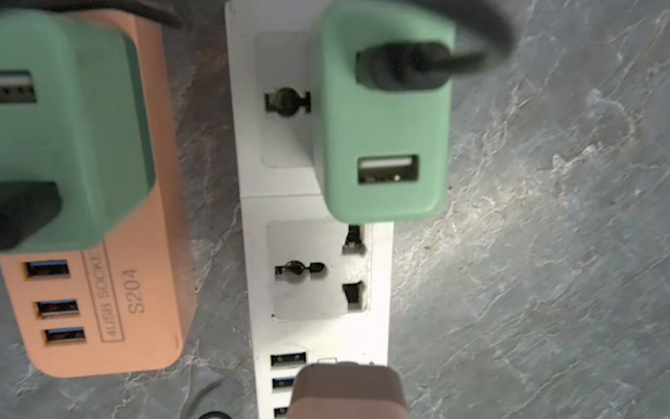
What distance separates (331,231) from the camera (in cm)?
14.0

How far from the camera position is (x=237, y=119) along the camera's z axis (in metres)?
0.127

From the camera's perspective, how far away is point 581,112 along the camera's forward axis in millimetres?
175

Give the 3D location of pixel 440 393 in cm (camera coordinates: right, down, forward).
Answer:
(5.0, 8.2, 20.3)

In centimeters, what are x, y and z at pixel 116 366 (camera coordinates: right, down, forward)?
(-7.3, 4.9, 14.2)

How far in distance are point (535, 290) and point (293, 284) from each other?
11.5 centimetres

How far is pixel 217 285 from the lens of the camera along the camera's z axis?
0.172 m

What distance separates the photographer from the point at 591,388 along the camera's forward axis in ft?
0.709

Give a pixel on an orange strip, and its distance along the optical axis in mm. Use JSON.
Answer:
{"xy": [130, 308], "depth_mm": 137}

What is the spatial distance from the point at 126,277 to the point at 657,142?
0.675 ft

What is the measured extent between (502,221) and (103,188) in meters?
0.149

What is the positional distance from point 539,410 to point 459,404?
0.044m

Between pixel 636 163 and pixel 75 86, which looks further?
pixel 636 163

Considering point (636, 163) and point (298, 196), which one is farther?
point (636, 163)

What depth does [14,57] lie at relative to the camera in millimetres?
76

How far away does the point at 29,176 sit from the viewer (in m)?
0.080

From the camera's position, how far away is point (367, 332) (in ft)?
0.501

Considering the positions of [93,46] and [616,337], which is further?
[616,337]

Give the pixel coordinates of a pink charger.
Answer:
[344,416]

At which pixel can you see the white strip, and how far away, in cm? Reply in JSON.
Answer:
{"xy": [323, 280], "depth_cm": 14.5}
